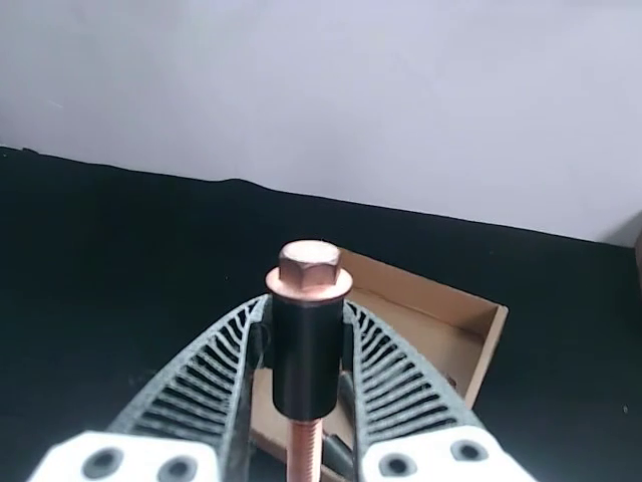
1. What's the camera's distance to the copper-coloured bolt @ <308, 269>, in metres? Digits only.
0.116
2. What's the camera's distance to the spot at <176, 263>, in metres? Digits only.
0.435
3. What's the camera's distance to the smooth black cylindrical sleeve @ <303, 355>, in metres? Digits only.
0.122
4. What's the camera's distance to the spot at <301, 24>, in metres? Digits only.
0.377
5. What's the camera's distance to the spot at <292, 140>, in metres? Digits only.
0.452
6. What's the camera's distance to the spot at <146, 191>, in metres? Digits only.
0.532
